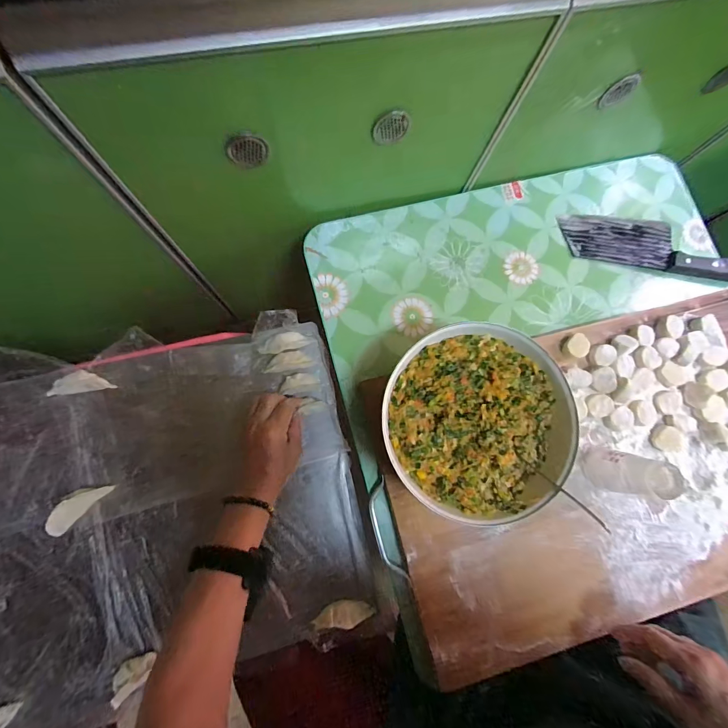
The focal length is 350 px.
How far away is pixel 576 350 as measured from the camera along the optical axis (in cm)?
46.3

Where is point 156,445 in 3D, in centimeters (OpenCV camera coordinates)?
(-27.0, 10.7, 46.0)

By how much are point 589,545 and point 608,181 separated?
1.727ft

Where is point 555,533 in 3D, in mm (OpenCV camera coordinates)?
(233, 206, 428)

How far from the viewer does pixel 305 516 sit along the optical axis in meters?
0.46

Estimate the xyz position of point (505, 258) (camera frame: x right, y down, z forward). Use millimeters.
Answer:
(203, -152, 507)

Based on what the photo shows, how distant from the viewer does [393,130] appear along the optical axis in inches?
14.69

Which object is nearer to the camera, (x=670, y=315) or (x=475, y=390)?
(x=475, y=390)

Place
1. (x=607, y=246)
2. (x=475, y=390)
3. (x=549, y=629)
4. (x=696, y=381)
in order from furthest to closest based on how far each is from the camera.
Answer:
(x=607, y=246), (x=696, y=381), (x=549, y=629), (x=475, y=390)

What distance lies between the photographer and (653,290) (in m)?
0.53

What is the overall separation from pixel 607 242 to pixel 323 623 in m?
0.65

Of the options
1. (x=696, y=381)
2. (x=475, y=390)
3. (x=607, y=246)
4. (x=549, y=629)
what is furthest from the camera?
(x=607, y=246)

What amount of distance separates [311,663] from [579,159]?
98.6 cm

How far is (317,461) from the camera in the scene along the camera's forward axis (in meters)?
0.47

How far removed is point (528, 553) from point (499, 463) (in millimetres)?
148

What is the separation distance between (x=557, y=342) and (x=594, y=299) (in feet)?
0.34

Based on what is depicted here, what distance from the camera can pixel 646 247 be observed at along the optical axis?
521 millimetres

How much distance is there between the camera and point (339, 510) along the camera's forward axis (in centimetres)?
46.7

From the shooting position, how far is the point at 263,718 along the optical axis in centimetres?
40.1

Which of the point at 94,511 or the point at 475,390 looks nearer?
the point at 475,390

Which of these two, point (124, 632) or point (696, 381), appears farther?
point (696, 381)

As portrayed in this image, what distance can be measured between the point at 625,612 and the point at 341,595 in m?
0.34

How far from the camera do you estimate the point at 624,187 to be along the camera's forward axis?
21.55 inches
